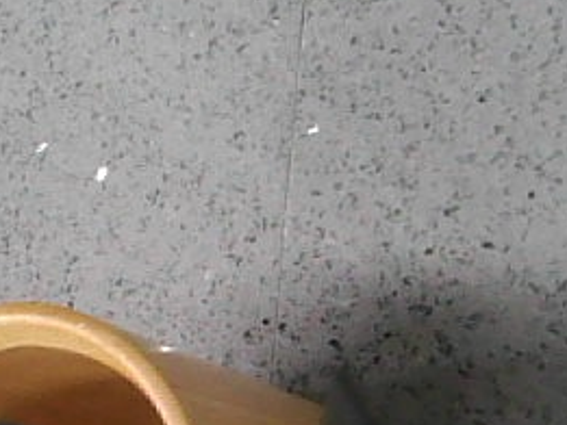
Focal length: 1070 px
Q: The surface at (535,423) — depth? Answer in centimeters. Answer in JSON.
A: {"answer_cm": 28.1}
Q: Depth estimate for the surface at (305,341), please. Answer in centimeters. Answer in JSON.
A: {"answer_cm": 31.0}
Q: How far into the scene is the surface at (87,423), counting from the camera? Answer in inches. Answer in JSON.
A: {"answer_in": 9.1}
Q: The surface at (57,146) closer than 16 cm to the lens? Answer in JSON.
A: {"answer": false}
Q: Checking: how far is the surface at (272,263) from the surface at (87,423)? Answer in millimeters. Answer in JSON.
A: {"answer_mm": 103}
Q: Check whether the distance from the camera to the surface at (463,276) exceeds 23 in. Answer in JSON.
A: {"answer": false}
